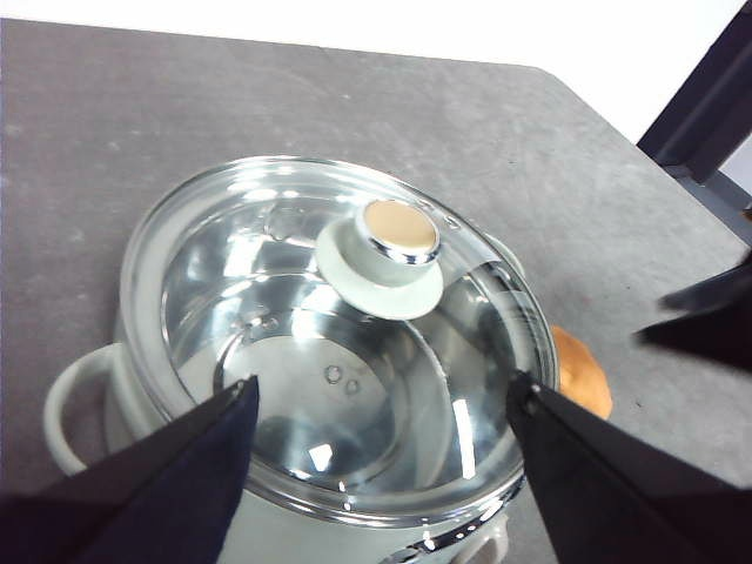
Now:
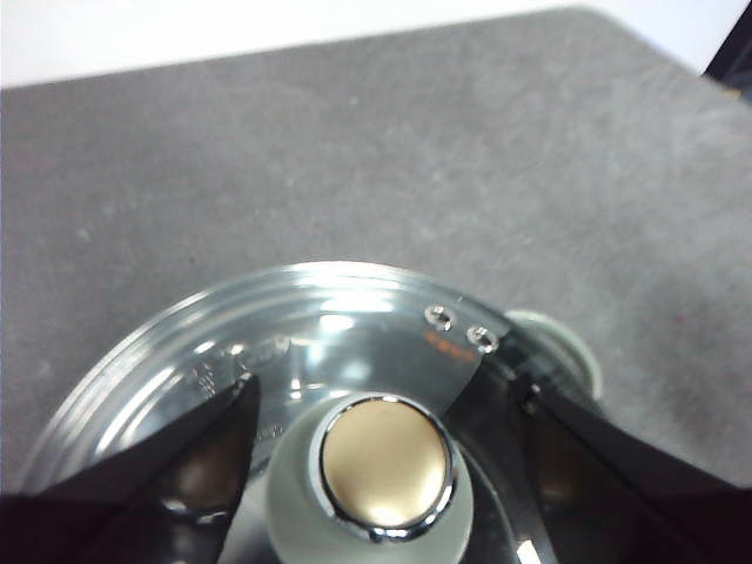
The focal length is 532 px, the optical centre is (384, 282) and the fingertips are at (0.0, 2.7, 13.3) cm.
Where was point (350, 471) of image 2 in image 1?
[381, 225]
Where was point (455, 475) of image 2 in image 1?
[439, 244]
